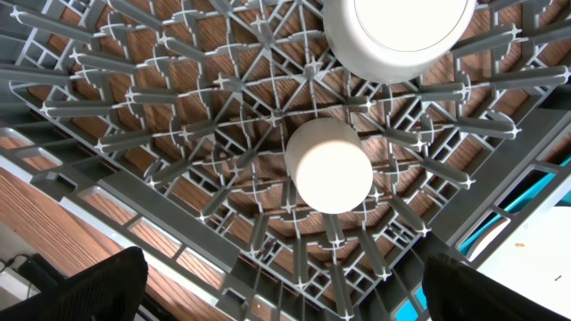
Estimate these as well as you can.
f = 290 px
axial distance tip to the white cup at column 391, row 36 - 0.163m
the white cup at column 391, row 36 lateral side - right
